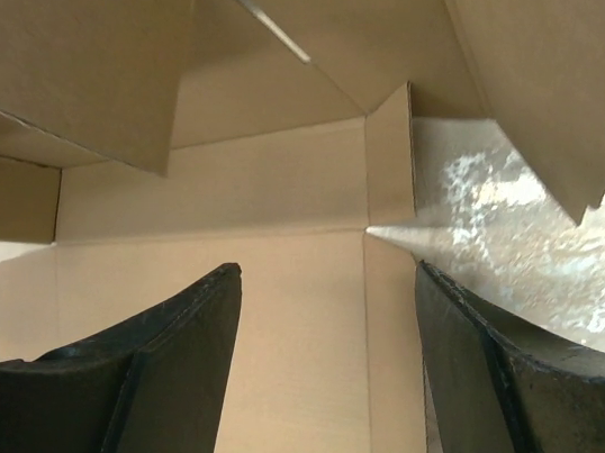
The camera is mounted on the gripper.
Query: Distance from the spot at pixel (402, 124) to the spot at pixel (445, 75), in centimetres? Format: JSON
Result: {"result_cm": 3.0}
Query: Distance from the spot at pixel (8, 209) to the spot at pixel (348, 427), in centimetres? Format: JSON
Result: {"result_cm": 27.7}
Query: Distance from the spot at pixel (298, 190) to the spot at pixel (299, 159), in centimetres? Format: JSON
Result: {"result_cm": 1.8}
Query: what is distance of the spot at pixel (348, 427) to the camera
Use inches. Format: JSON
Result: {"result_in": 9.0}
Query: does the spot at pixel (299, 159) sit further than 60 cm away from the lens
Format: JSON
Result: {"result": false}
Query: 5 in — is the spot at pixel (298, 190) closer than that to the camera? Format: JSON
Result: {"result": false}
